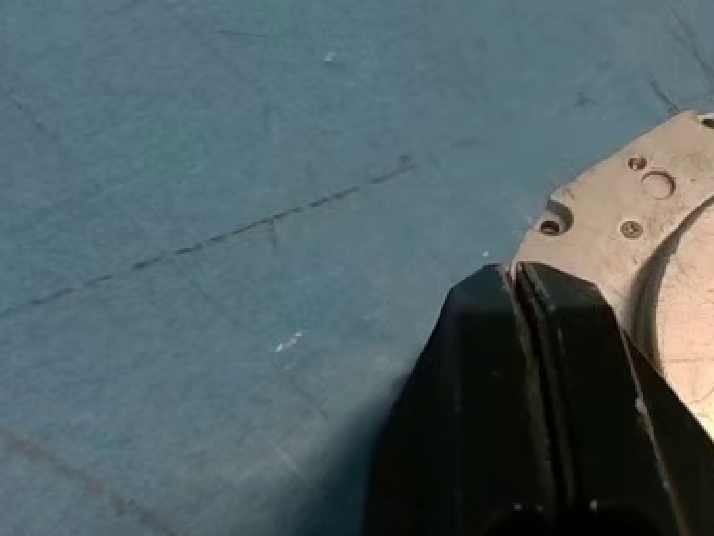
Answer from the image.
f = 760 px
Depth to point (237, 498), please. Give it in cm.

11 cm

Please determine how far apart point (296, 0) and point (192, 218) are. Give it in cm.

6 cm

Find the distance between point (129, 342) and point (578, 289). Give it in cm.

7 cm

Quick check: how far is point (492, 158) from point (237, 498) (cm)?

8 cm

